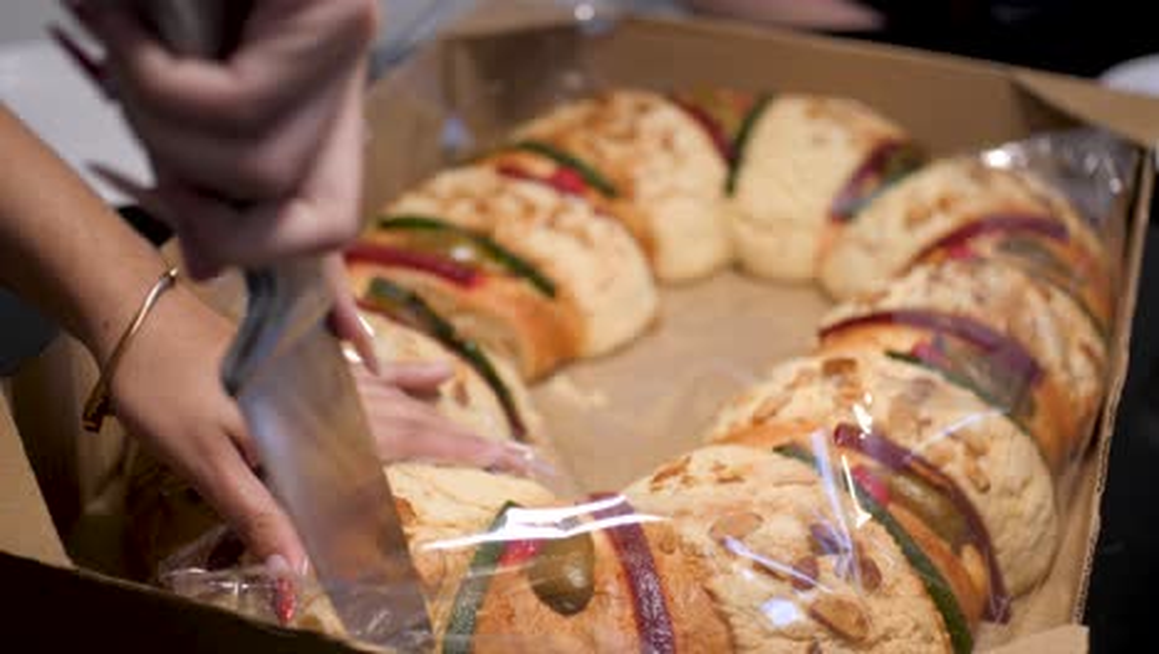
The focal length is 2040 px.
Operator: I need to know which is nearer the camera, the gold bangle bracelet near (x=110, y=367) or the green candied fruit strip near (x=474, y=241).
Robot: the gold bangle bracelet
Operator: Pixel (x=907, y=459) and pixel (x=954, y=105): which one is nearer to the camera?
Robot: pixel (x=907, y=459)
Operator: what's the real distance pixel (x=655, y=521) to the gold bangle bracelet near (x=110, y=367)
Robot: 6.9 inches
